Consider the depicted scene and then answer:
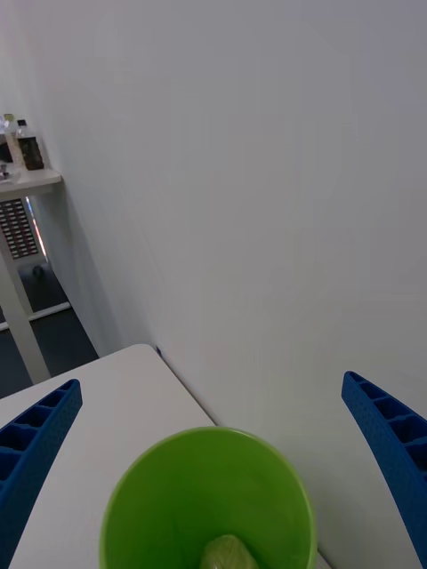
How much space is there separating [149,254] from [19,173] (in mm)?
965

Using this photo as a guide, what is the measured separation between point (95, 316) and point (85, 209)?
0.66m

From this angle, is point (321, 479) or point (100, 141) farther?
point (100, 141)

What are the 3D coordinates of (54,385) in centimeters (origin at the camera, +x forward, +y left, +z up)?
(72.9, 32.5, -20.6)

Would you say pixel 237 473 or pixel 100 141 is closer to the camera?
pixel 237 473

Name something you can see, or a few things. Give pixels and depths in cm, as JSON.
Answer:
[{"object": "trash", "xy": [229, 552], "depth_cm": 36.6}]

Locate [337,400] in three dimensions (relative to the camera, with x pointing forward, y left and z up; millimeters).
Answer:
(329, -121, -107)

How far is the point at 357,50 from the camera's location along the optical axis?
213 millimetres

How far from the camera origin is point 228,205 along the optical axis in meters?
0.39

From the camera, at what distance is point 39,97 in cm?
110.0

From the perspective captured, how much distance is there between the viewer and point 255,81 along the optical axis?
0.29 m

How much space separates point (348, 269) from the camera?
271 mm

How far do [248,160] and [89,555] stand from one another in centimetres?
51.8

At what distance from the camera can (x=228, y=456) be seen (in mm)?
349

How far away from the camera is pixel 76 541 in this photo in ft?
1.51

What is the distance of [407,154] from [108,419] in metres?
0.62

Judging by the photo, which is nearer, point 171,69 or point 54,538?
point 171,69

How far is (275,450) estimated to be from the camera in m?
0.31
